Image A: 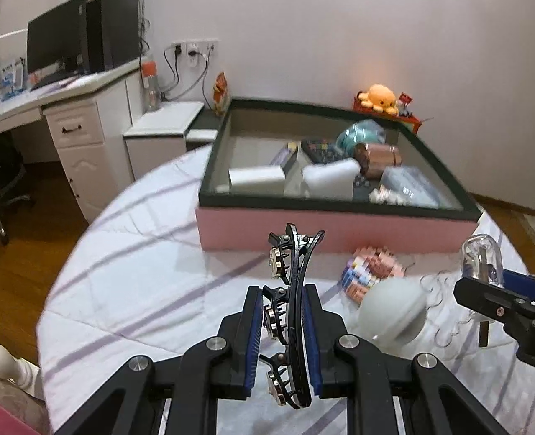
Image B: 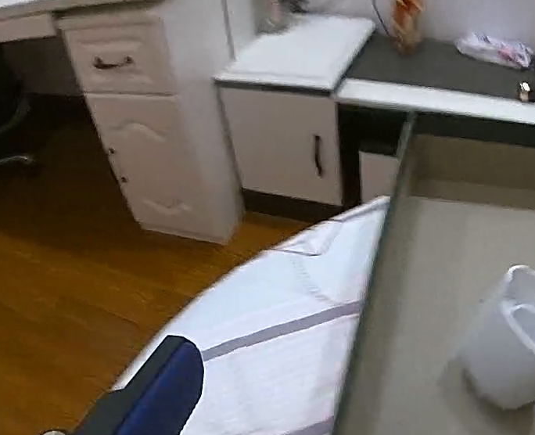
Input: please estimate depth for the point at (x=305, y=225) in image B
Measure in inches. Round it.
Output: That's 53 inches.
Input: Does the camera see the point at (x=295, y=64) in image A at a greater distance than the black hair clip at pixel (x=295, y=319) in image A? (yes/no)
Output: yes
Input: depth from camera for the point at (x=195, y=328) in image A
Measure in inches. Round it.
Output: 6 inches, roughly.
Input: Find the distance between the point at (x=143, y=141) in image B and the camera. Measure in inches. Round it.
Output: I'd say 45 inches.
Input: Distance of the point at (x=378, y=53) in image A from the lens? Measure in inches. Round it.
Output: Estimated at 42 inches.
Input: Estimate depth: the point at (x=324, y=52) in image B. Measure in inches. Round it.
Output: The camera is 45 inches from the point at (x=324, y=52) in image B.
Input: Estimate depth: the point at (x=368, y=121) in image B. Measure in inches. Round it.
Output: 41 inches from the camera.
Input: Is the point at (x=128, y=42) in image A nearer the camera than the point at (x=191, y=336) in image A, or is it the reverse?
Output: Going with the point at (x=191, y=336) in image A.
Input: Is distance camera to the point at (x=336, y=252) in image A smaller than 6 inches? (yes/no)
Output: no
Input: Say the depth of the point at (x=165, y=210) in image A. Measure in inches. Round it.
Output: Looks like 10 inches.
